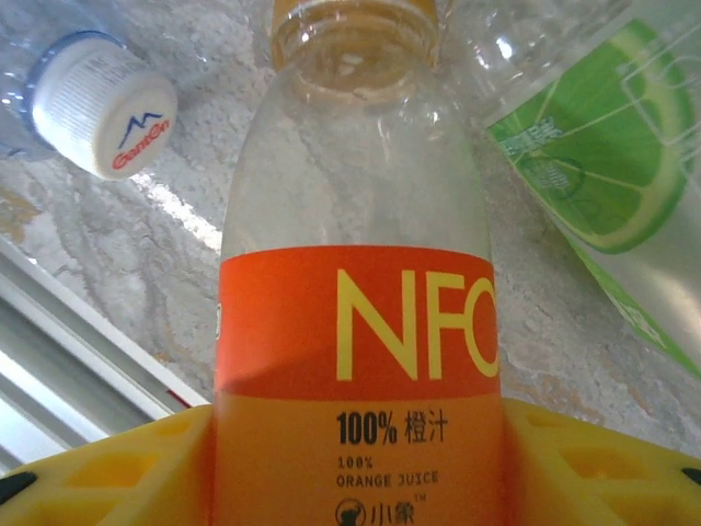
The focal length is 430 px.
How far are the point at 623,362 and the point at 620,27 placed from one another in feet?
0.346

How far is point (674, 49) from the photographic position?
0.225 feet

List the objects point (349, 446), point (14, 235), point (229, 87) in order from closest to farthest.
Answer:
point (349, 446) < point (229, 87) < point (14, 235)

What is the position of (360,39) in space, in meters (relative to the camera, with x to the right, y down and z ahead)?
(0.002, -0.046, 0.088)

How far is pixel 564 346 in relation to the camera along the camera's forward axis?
0.137 m

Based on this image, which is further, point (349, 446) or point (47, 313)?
point (47, 313)

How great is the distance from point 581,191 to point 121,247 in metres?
0.143

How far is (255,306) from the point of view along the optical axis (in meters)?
0.072

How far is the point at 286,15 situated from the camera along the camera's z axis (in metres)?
0.087

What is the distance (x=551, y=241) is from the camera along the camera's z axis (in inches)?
5.16

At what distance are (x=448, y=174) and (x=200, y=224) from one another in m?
0.093

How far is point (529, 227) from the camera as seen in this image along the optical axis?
131mm

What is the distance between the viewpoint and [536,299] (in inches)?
5.33

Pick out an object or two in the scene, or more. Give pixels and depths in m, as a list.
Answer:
- white-capped bottle [99,104]: 0.098 m
- lime-label bottle [592,186]: 0.081 m
- orange NFC label [356,330]: 0.067 m

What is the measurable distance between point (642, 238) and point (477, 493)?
0.056 meters

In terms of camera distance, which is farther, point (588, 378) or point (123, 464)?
point (588, 378)

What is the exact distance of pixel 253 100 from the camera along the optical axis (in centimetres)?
13.4

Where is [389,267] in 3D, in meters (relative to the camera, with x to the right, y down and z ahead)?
(0.006, 0.001, 0.070)
